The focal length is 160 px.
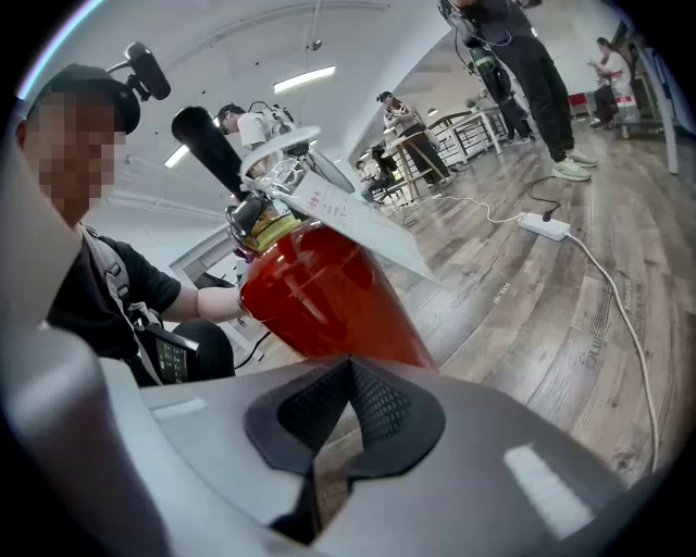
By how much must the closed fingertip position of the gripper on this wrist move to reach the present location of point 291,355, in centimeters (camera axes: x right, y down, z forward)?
(-29.1, 34.6, 63.9)

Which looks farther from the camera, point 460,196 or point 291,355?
point 460,196

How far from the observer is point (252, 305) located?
0.115 metres

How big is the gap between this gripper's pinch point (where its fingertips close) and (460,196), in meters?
1.602

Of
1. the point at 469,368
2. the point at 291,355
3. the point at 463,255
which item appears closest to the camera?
the point at 469,368

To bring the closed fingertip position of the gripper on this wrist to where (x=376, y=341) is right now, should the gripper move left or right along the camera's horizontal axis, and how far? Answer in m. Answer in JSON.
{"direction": "right", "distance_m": 0.030}

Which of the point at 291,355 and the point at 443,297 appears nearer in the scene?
the point at 443,297

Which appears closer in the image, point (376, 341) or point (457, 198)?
point (376, 341)

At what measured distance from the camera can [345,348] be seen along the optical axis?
0.454 ft

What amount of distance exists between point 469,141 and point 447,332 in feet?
14.250

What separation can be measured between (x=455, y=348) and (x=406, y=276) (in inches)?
16.74

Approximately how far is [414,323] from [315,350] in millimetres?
434

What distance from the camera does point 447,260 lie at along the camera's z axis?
645 mm

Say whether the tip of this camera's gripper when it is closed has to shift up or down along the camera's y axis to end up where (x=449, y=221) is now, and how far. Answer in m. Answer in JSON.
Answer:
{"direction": "up", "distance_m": 0.395}

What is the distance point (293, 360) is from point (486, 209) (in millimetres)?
1328

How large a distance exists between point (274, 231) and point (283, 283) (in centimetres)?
4.8

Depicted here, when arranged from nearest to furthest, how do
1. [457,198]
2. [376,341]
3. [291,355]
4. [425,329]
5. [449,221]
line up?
[376,341] < [425,329] < [291,355] < [449,221] < [457,198]

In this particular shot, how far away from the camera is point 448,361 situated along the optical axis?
0.334 metres

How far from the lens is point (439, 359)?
0.352m

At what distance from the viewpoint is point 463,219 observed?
840 millimetres

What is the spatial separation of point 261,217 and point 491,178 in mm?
1855

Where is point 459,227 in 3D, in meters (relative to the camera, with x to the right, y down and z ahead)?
(0.592, -0.260, 0.795)

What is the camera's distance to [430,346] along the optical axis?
0.398 m

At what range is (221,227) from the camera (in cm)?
84.1

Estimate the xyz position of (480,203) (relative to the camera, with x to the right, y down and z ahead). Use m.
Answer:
(0.838, -0.465, 0.867)

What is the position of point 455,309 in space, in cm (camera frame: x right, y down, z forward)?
(30.8, 10.3, 44.1)

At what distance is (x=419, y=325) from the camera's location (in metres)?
0.476
